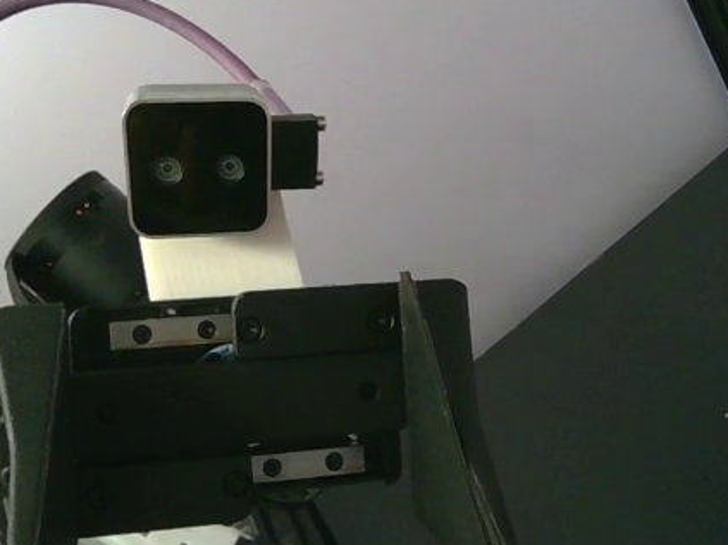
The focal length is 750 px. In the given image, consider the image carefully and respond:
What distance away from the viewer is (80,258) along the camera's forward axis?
27.6 centimetres

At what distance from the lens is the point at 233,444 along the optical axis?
21.9cm

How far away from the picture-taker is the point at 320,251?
2.640ft

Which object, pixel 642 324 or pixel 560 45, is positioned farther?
pixel 560 45

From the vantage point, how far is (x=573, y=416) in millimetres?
672

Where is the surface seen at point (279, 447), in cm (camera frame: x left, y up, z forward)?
(2.5, -5.2, 22.3)

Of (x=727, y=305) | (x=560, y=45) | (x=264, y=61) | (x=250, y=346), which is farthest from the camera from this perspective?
(x=560, y=45)

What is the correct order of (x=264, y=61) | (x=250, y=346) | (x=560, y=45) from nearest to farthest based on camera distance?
(x=250, y=346), (x=264, y=61), (x=560, y=45)

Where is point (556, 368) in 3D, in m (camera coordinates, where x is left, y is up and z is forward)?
(-0.186, -0.093, 0.738)

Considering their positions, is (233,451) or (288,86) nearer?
(233,451)

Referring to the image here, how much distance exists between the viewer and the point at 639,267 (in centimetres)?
79.4

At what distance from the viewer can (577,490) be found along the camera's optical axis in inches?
23.80

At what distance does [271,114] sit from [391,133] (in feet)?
1.932

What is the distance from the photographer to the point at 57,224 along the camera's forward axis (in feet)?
0.905

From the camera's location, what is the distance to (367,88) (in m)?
0.780

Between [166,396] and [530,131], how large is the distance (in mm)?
706

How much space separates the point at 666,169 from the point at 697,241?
0.173m

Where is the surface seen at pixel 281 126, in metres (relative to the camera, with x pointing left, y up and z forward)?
(0.025, 0.044, 0.222)

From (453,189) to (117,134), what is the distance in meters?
0.362

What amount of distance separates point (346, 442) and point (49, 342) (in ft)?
0.311

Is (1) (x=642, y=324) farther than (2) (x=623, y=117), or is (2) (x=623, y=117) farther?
(2) (x=623, y=117)

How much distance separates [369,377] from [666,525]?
0.397 metres

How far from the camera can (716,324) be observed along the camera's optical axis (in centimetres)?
66.6
